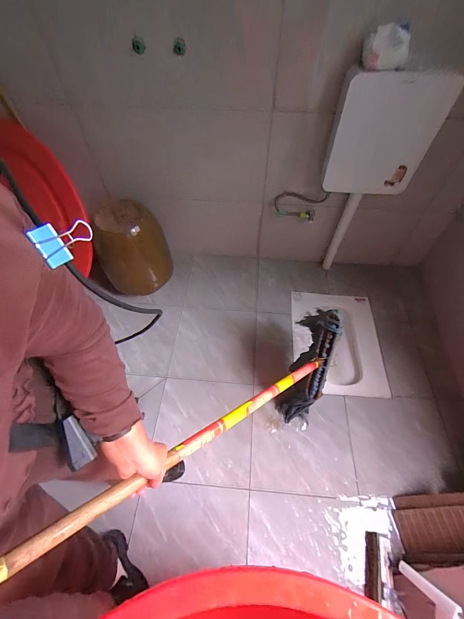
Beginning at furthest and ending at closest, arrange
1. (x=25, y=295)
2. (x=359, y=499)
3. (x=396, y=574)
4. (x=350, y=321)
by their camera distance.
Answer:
1. (x=350, y=321)
2. (x=359, y=499)
3. (x=396, y=574)
4. (x=25, y=295)

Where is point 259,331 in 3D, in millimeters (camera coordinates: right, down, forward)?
(147, 114, 1462)

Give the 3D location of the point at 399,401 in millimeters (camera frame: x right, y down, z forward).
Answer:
(732, 401, 1215)

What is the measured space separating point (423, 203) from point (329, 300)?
0.621 meters

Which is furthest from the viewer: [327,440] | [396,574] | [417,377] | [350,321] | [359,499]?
[350,321]

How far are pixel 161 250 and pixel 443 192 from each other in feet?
4.475

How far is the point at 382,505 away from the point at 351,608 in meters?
0.815

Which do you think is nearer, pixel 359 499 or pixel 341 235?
pixel 359 499

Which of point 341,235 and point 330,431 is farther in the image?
point 341,235

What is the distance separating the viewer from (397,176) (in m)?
1.096

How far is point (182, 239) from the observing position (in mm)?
1729

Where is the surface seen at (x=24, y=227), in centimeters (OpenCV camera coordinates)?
(-12.6, -5.0, 16.9)

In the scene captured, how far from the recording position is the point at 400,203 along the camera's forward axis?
1334 millimetres

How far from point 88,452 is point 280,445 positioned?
927mm

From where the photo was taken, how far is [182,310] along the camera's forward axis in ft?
5.054

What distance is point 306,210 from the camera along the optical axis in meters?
1.378

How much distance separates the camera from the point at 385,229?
4.943ft

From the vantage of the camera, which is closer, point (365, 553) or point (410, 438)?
point (365, 553)

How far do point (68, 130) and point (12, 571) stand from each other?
1.794 metres

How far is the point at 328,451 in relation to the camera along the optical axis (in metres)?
1.127

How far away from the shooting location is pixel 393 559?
913 mm

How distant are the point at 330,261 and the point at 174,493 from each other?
4.440 feet

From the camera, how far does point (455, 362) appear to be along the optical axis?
49.24 inches
